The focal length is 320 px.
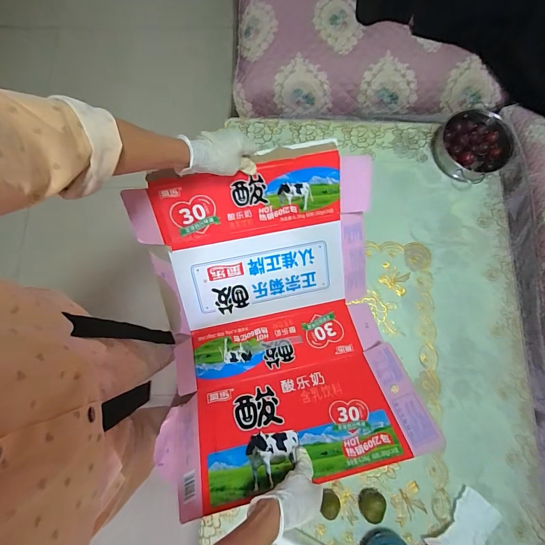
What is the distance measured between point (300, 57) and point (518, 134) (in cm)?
73.8

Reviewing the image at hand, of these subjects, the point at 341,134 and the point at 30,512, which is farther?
the point at 341,134

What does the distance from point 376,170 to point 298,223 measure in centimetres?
32.9

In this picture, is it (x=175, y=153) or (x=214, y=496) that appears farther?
(x=214, y=496)

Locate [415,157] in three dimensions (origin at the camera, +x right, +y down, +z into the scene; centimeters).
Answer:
(36.9, -29.6, 83.0)

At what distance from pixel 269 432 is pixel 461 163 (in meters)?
0.757

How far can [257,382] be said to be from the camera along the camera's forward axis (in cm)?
63.1

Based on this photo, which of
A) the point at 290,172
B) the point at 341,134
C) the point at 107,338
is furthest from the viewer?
the point at 341,134

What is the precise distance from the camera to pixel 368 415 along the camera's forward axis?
0.569m

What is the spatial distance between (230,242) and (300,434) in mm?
369

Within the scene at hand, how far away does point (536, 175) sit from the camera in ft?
3.224

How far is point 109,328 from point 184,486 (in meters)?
0.290

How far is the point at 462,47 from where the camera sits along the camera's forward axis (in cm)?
105.6

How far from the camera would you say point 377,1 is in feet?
3.491

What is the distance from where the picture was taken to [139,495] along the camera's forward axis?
846mm

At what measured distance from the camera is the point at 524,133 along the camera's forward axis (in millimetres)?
1026

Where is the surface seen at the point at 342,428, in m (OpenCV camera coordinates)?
(0.121, 0.270, 0.558)

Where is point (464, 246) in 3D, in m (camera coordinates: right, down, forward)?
(0.464, -0.062, 0.778)

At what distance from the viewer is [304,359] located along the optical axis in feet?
2.153

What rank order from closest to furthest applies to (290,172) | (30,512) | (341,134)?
(30,512)
(290,172)
(341,134)

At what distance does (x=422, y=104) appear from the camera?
111.4cm

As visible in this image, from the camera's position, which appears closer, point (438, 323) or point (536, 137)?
point (438, 323)

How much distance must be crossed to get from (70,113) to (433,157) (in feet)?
2.657
